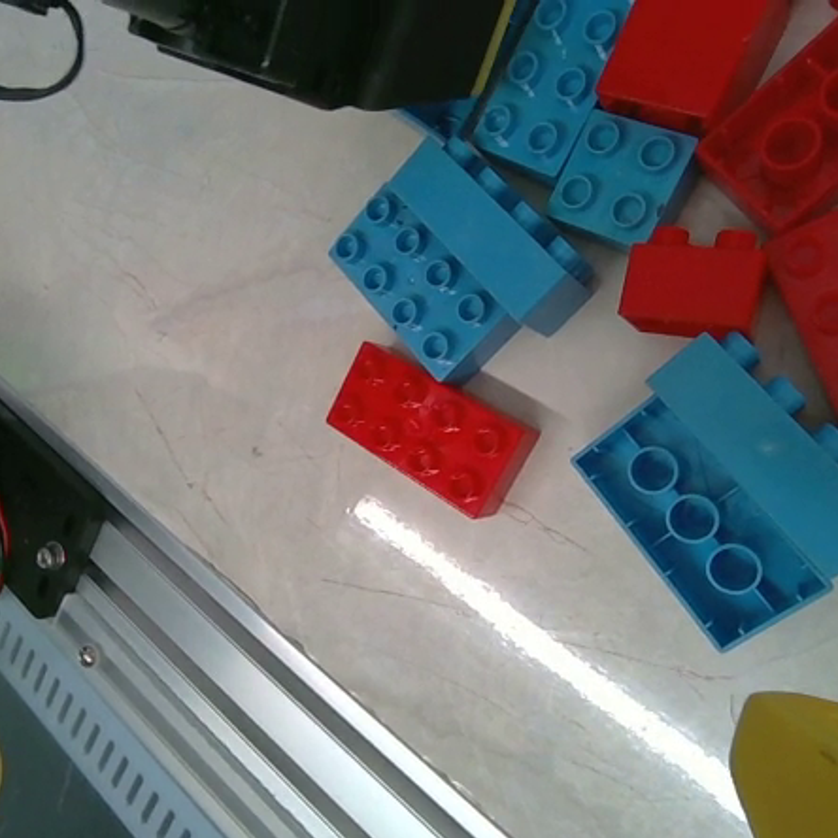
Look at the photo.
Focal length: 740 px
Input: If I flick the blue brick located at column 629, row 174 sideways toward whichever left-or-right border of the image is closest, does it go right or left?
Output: right
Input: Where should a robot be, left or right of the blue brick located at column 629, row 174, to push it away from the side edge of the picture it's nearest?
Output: right
